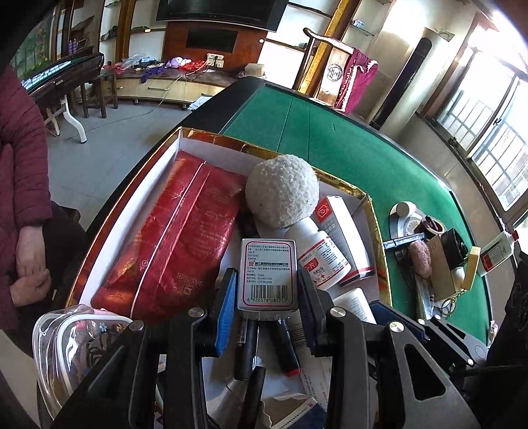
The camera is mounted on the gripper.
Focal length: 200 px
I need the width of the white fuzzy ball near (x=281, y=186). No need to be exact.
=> 62 millimetres
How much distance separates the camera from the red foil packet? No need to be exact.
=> 116 millimetres
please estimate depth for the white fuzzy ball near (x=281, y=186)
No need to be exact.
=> 150 millimetres
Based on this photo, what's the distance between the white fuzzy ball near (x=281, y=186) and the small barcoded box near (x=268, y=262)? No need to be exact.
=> 62 millimetres
